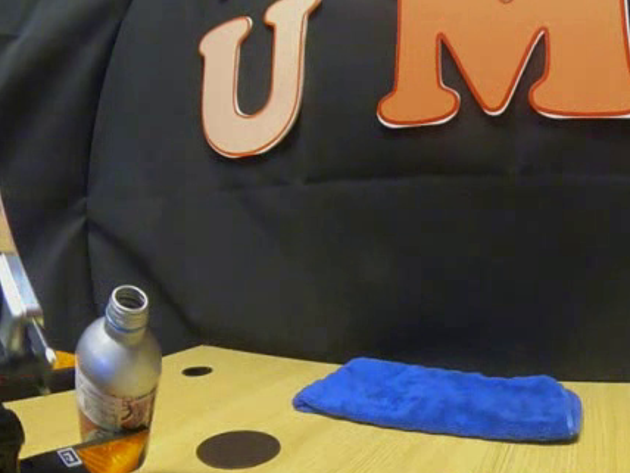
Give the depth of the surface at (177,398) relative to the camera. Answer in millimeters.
595 millimeters

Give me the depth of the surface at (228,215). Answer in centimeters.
76.2 centimeters

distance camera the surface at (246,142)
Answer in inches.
28.6 inches

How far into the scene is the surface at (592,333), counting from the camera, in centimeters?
45.5 centimeters

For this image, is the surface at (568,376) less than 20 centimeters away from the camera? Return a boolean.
False

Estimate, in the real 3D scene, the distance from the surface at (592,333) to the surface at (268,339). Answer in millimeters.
503 millimeters

